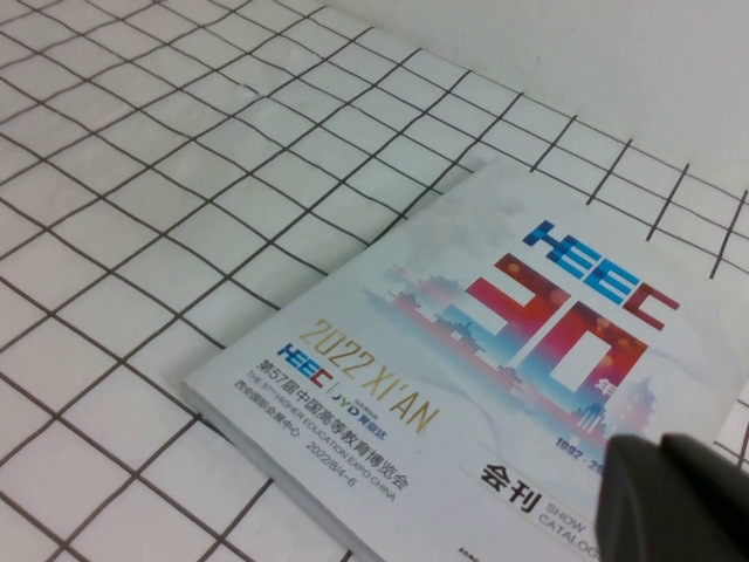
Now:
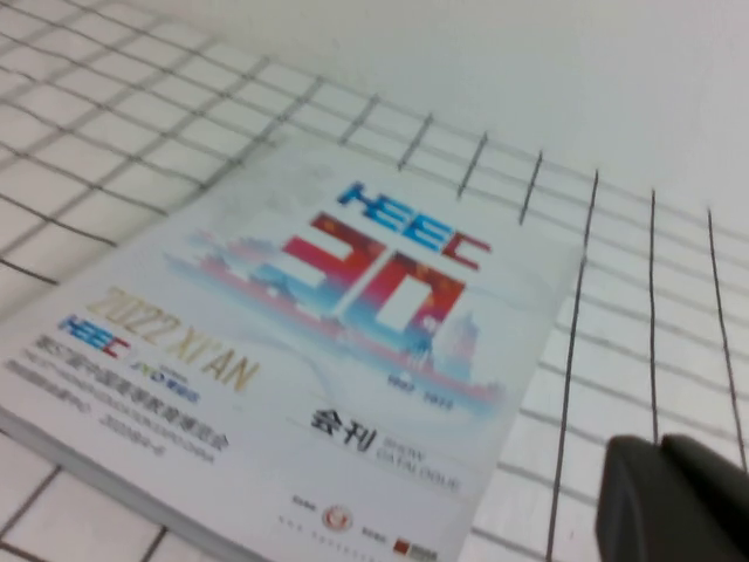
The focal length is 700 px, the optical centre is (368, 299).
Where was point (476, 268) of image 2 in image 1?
[660, 328]
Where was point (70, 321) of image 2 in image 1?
[287, 348]
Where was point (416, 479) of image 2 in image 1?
[574, 548]
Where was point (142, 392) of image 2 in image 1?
[340, 424]
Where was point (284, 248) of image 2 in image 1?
[470, 290]
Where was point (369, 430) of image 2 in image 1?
[534, 492]
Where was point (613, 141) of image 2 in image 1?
out of view
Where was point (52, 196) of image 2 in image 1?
[273, 217]
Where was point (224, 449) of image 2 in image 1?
[403, 489]
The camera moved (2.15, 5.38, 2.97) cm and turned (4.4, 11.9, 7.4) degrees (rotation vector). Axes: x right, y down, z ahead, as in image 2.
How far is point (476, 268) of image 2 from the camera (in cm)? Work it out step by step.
In image 1: (660, 328)
Lens distortion: small
Without the rotation = (660, 328) rotated by (-4.4, -11.9, -7.4) degrees = (506, 352)
Parallax in y = 352 - 268 = 84 px
Pixels from centre = 352 - 299 = 53 px
Depth = (focal length * move down - pixels from centre * move ahead) / parallax = (700 * 5.38 - 53 * 2.97) / 84 = (3766 - 157.41) / 84 = 3608.59 / 84 = 43.0 cm
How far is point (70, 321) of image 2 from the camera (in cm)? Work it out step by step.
In image 1: (287, 348)
Lens distortion: small
Without the rotation = (287, 348) rotated by (-4.4, -11.9, -7.4) degrees = (144, 426)
Parallax in y = 426 - 321 = 105 px
Pixels from centre = 426 - 299 = 127 px
Depth = (focal length * move down - pixels from centre * move ahead) / parallax = (700 * 5.38 - 127 * 2.97) / 105 = (3766 - 377.19) / 105 = 3388.81 / 105 = 32.3 cm
